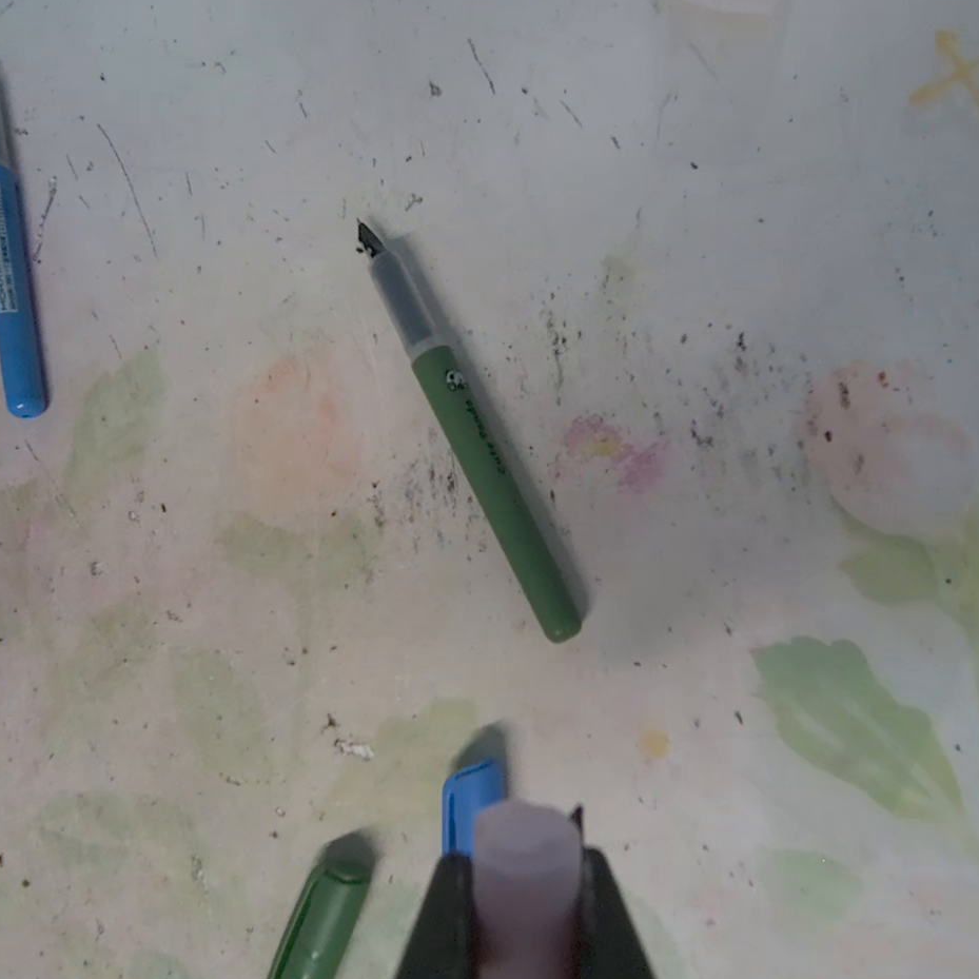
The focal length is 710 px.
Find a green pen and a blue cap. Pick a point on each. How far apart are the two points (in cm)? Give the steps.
Green pen: at (436, 370), depth ≈ 19.2 cm
Blue cap: at (478, 779), depth ≈ 18.0 cm
Offset in the image plane ≈ 9.9 cm
Depth offset = 19.2 - 18.0 = 1.2 cm
Straight-line distance = √(offset in the image plane² + depth offset²) = √(9.9² + 1.2²) = 10.0 cm
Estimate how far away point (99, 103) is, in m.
0.239
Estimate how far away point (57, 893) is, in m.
0.216
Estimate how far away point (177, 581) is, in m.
0.216
